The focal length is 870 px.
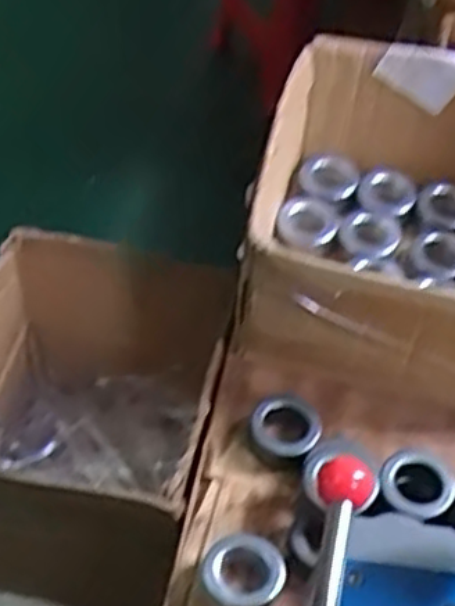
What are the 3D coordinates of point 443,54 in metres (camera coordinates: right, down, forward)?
(0.225, -0.256, 0.922)

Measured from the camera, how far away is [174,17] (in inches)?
88.77

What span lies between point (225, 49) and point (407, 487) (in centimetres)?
155.1

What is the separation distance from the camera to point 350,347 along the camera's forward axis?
0.821 m

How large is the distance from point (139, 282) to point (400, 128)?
0.339 metres

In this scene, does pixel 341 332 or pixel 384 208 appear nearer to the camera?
pixel 341 332

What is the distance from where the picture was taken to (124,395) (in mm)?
1146

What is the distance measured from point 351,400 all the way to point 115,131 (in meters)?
1.547

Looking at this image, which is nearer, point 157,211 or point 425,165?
point 425,165

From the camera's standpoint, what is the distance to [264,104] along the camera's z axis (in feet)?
6.622

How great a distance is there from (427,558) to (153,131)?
1.841m

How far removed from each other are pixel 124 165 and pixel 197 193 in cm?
21.0

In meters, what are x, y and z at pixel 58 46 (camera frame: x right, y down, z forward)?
(-0.426, -0.647, 2.315)

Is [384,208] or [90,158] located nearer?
[384,208]

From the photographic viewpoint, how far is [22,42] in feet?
7.638

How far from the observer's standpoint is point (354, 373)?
86.5 cm

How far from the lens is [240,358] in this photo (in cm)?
90.0

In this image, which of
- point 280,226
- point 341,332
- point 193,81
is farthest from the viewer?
point 193,81

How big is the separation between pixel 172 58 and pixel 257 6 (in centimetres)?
31.9

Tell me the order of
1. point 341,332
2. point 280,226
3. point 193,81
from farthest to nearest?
1. point 193,81
2. point 280,226
3. point 341,332

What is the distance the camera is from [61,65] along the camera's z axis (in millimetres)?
2315

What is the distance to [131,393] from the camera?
115.9 cm

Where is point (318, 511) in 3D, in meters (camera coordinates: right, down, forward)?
(0.080, 0.183, 0.746)
